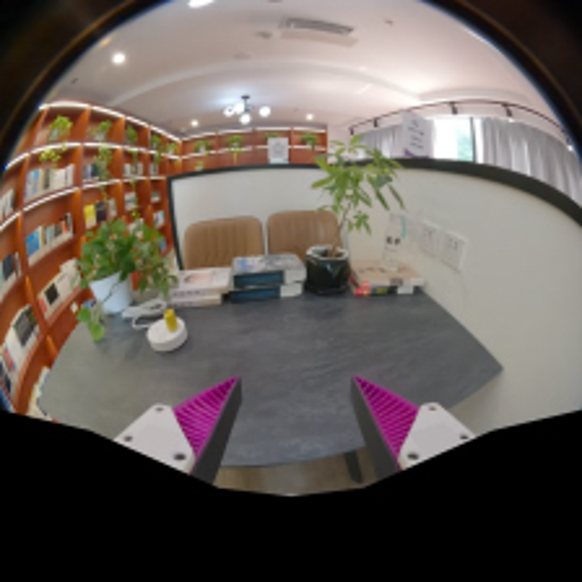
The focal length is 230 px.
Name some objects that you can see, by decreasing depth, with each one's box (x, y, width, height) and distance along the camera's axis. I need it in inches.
1. green potted plant: [301, 133, 16, 18], 161.1 in
2. green potted plant: [226, 135, 18, 29], 152.8 in
3. brown leather chair: [268, 210, 75, 50], 48.0 in
4. brown leather chair: [182, 216, 83, 54], 41.9 in
5. book: [351, 260, 75, 28], 26.8 in
6. book: [229, 283, 75, 21], 25.8 in
7. black plant pot: [307, 247, 44, 47], 25.1 in
8. book: [231, 255, 76, 33], 24.9 in
9. white plant pot: [91, 273, 42, 41], 21.5 in
10. green potted plant: [78, 218, 99, 122], 18.9 in
11. yellow cylindrical object: [164, 309, 13, 24], 17.8 in
12. white round device: [148, 317, 39, 34], 17.5 in

